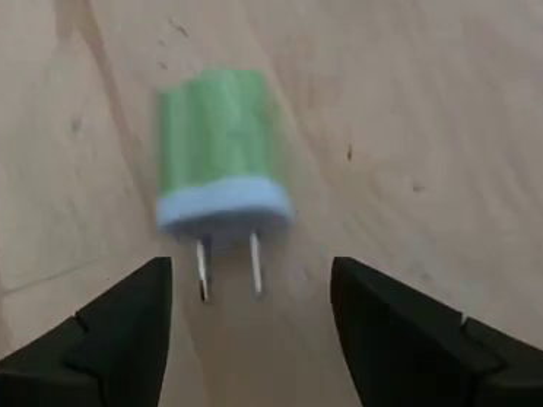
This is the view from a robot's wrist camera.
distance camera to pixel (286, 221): 12.0 cm.
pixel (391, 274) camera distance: 12.1 cm.
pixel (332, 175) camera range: 12.9 cm.
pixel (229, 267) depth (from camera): 12.2 cm.
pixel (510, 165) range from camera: 13.0 cm.
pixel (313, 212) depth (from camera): 12.6 cm.
